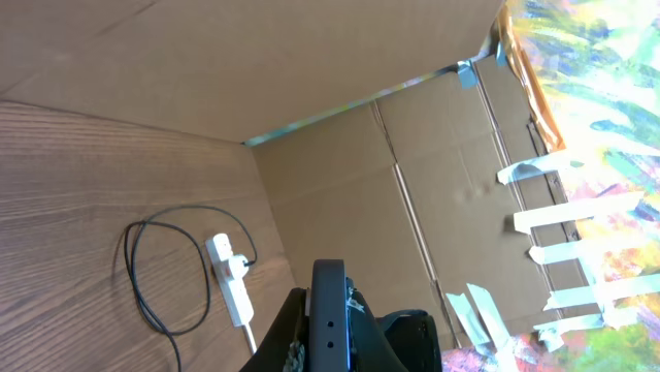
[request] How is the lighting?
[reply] The scene is evenly and fairly brightly lit, with no harsh shadows.
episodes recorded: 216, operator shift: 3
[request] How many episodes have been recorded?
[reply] 216 episodes
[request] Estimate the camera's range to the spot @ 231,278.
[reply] 71.4 cm.
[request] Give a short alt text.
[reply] Power strip and black cable on a wooden surface beside taped cardboard
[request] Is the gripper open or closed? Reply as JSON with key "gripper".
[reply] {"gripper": "closed"}
